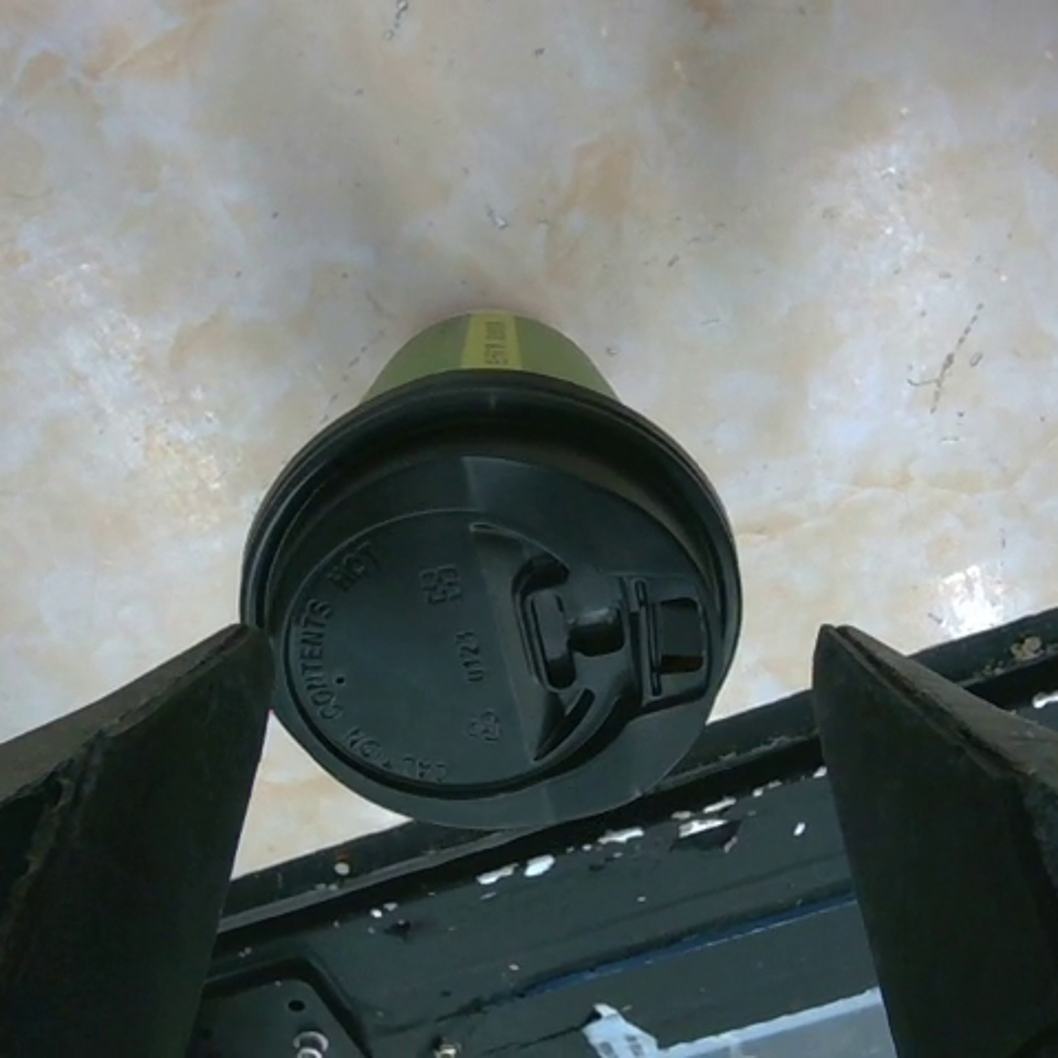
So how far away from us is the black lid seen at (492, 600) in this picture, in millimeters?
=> 159 millimeters.
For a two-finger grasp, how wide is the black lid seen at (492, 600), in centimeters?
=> 8.6 centimeters.
